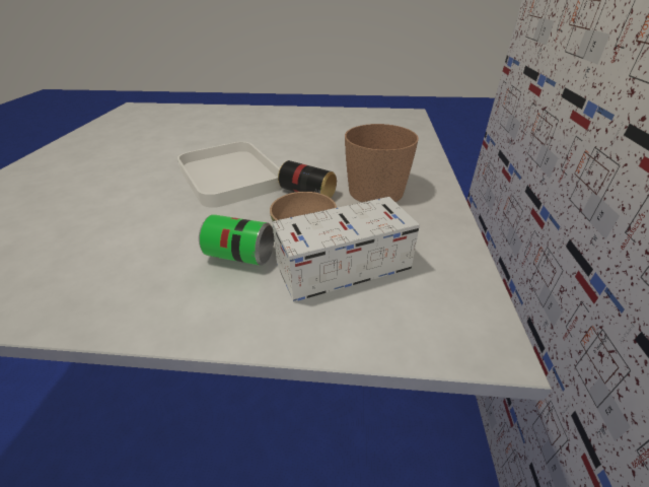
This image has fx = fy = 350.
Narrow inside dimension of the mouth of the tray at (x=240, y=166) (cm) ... 19.0
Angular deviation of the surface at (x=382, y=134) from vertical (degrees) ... 4
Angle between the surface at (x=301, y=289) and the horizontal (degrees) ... 90
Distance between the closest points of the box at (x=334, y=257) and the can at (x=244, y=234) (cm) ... 1.8
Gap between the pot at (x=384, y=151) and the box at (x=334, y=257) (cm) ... 11.2
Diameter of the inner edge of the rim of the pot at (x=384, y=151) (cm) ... 14.8
